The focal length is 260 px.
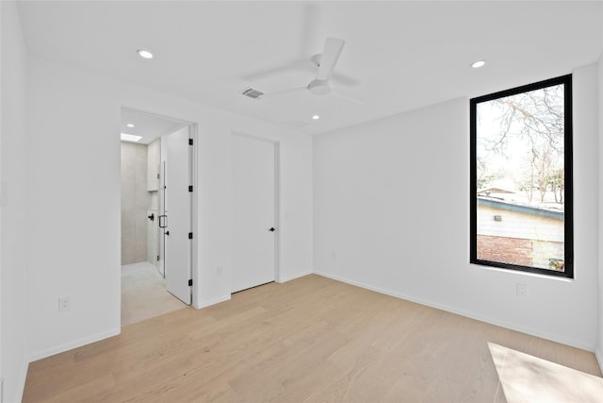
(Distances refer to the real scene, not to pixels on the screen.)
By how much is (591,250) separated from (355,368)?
239cm

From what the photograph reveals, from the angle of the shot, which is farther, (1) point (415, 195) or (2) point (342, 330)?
(1) point (415, 195)

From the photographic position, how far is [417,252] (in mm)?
3518

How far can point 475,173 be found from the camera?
10.2 feet

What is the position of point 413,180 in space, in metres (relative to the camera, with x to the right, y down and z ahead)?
(1.53, -0.28, 3.57)

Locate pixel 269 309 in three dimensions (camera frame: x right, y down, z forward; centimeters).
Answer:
(-39, 134, 325)

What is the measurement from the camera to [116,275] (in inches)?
104

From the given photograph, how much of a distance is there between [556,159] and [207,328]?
157 inches

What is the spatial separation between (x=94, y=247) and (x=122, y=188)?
3.20 metres

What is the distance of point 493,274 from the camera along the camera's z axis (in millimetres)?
2900

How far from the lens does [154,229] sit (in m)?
5.19

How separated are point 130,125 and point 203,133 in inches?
60.6

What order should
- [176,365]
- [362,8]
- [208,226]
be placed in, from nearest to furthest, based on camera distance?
[362,8] < [176,365] < [208,226]

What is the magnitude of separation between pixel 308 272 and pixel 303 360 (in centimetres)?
258

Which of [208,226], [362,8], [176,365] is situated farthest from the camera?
[208,226]

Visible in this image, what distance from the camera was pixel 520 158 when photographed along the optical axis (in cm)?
287

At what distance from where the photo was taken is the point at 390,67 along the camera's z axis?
7.89 feet

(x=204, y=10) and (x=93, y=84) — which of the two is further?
(x=93, y=84)

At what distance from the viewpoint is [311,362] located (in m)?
2.20

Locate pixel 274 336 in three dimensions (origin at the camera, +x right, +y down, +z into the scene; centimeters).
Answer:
(-27, 135, 260)

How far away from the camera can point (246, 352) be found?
2326 millimetres

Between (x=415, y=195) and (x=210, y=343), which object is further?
(x=415, y=195)

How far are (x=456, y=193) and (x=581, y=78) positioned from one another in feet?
4.81
